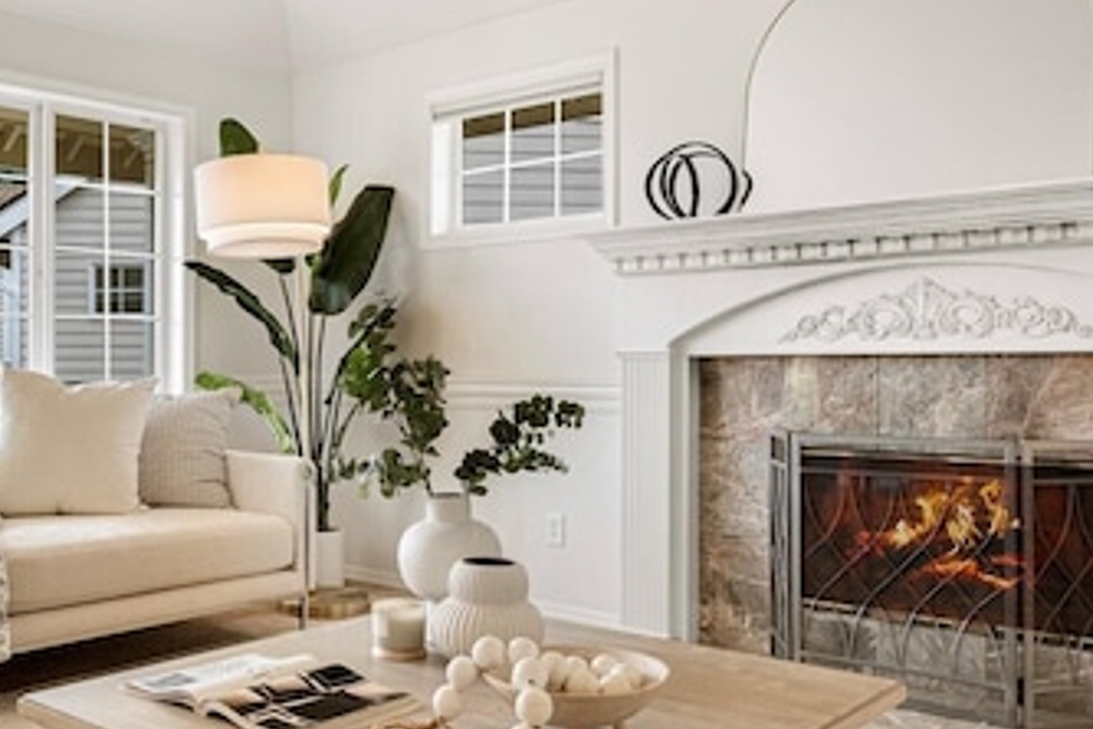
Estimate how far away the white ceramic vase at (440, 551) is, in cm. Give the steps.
Edges: (406, 588), (491, 526)
Real size ≈ 23.2 cm
Apparent size = √((491 − 406)² + (588 − 526)²) = 105 px
Focal length ≈ 1140 px
Distance = focal length × real size / apparent size = 1140 × 23.2 / 105 = 251.9 cm
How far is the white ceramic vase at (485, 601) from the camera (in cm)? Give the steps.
Edges: (425, 621), (543, 621)
Real size ≈ 21.9 cm
Apparent size = 543 − 425 = 118 px
Distance = focal length × real size / apparent size = 1140 × 21.9 / 118 = 211.6 cm
